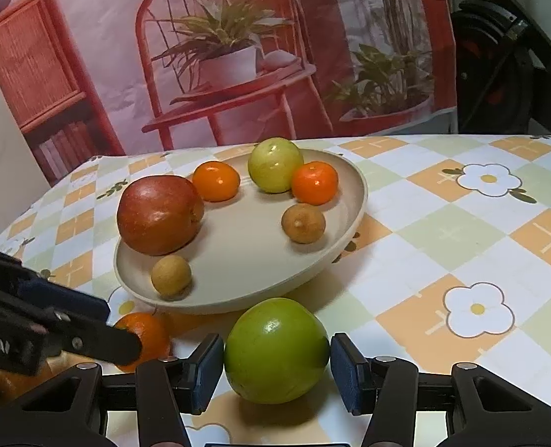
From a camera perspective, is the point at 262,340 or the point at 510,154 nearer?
the point at 262,340

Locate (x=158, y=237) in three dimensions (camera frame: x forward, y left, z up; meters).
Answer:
(0.259, 0.084, -0.009)

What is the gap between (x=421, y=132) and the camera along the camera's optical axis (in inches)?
44.64

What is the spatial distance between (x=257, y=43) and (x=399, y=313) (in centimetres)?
82.7

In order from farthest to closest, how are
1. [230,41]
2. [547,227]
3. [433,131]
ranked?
[433,131] > [230,41] > [547,227]

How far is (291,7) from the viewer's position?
0.83 meters

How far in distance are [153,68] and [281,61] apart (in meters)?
0.32

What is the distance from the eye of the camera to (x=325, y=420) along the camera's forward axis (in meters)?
0.15

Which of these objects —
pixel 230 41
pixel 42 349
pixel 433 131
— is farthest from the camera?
pixel 433 131

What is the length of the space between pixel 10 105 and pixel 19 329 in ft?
2.76

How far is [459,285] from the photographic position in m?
0.19

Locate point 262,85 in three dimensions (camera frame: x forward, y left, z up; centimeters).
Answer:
(90.0, 3.3, 35.0)

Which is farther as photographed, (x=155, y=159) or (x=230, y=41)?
(x=230, y=41)

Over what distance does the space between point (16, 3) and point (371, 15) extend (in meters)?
0.91

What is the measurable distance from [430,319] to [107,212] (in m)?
0.36

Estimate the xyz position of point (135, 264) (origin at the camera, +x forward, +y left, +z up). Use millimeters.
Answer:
(275, 109, -31)

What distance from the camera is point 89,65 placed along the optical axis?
2.368 ft

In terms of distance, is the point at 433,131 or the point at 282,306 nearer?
the point at 282,306

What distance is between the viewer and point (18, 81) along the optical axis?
0.66 metres

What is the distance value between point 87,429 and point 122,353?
0.402 ft

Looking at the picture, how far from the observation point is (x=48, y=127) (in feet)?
2.43

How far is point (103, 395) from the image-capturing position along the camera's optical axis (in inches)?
3.19

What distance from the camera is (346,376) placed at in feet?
0.35
